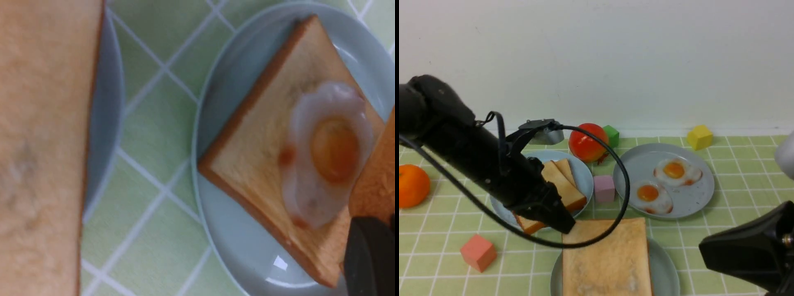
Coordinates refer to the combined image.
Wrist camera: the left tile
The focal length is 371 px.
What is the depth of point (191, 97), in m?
0.20
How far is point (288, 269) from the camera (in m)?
0.23
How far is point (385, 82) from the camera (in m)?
0.27
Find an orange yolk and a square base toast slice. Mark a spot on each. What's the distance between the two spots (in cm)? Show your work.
Orange yolk: at (331, 152), depth: about 21.9 cm
Square base toast slice: at (253, 164), depth: about 19.0 cm
Difference across the image: about 4.8 cm
Depth difference = 21.9 - 19.0 = 2.9 cm
Distance = sqrt(difference across the image^2 + depth difference^2) = sqrt(4.8^2 + 2.9^2) = 5.6 cm
